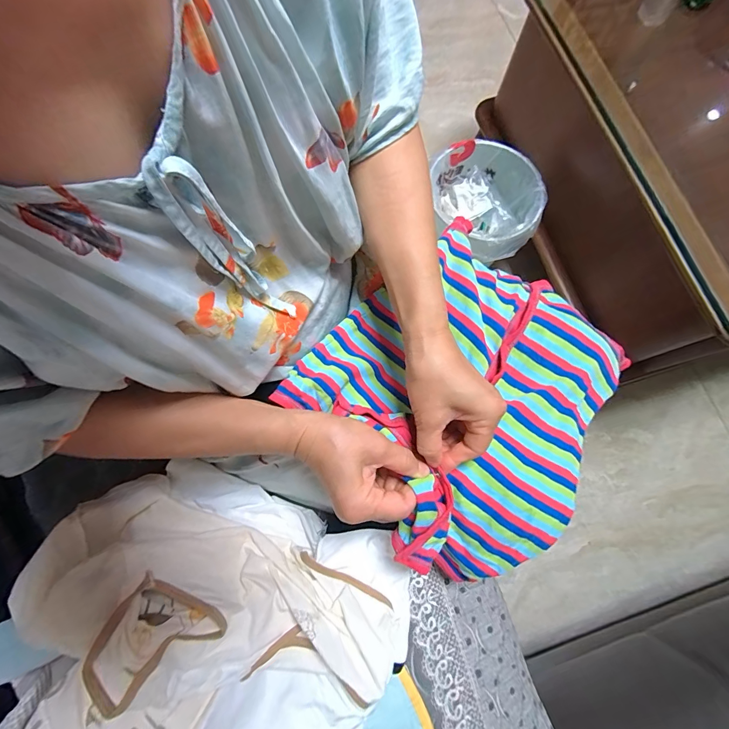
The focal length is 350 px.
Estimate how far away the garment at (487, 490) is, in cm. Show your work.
Edge pixels: (394, 556), (620, 346)
Physical size ≈ 32.4 cm
Size in pixels = √((620 - 394)² + (556 - 346)²) = 309 px
Distance from the camera = focal length · physical size / size in pixels = 350 · 32.4 / 309 = 36.7 cm
